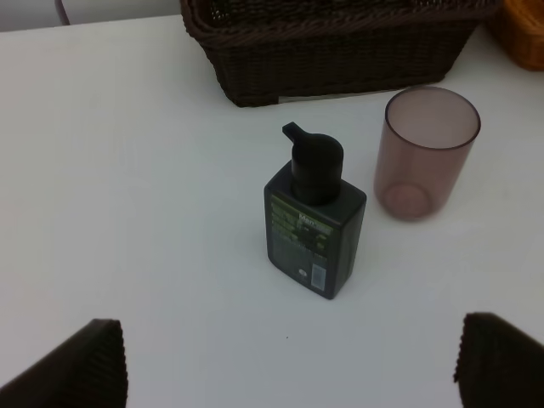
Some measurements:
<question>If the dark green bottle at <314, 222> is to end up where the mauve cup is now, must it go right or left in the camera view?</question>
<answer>right</answer>
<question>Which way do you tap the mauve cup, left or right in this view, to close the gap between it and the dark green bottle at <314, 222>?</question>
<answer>left</answer>
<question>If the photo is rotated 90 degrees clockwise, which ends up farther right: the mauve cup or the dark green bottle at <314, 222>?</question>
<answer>the mauve cup</answer>
